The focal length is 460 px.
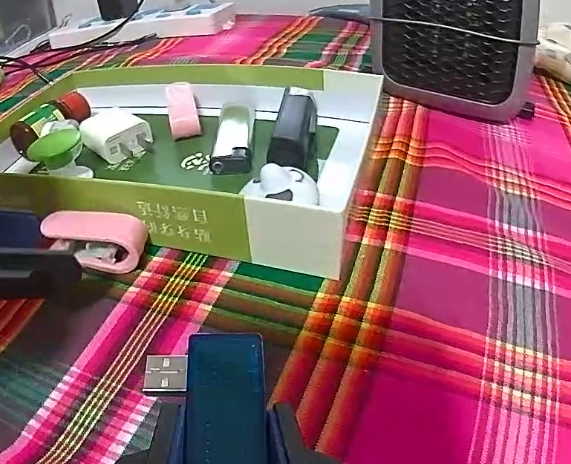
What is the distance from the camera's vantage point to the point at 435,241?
0.662ft

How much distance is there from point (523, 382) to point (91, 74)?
1.124 ft

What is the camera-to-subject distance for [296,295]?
179 mm

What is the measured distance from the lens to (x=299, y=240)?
0.177 metres

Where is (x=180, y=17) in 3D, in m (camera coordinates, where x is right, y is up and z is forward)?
(-0.114, 0.258, 0.490)

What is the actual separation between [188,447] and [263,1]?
698 millimetres

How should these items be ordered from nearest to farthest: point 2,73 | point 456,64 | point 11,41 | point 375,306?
1. point 375,306
2. point 456,64
3. point 2,73
4. point 11,41

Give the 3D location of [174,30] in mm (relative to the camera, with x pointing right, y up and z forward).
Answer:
(-122, 245, 498)

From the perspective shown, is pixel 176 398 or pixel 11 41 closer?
pixel 176 398

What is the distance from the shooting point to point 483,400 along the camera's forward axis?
0.458 feet

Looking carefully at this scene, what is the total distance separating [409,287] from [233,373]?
3.59 inches

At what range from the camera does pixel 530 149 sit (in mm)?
276

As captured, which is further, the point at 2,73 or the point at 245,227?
the point at 2,73

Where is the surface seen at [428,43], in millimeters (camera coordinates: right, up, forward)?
(98, 129, 281)

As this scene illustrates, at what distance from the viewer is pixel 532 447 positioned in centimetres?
12.4

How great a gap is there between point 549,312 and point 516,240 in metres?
0.045

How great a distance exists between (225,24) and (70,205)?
39.8 centimetres

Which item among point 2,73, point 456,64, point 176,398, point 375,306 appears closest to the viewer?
point 176,398

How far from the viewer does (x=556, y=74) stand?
0.396 meters

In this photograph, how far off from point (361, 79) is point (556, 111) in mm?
195

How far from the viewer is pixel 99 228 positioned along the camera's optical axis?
0.613 feet

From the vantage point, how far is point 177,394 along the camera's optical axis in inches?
4.66

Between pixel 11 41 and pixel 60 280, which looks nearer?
pixel 60 280
